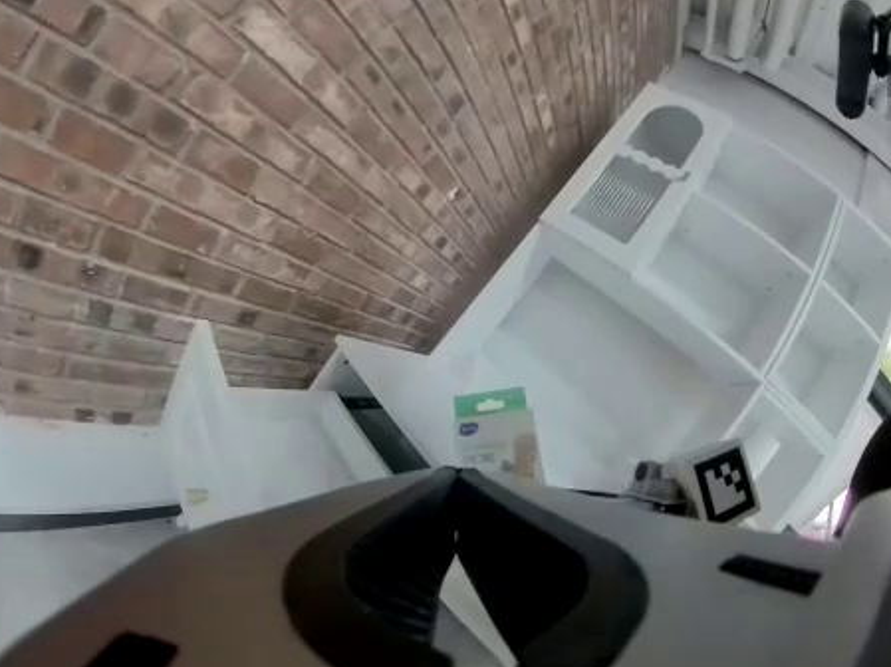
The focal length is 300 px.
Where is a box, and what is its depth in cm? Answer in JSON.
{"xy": [495, 431], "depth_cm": 24.4}
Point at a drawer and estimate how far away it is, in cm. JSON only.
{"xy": [258, 451], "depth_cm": 43.9}
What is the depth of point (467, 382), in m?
0.926
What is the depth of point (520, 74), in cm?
57.8
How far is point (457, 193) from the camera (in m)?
0.718
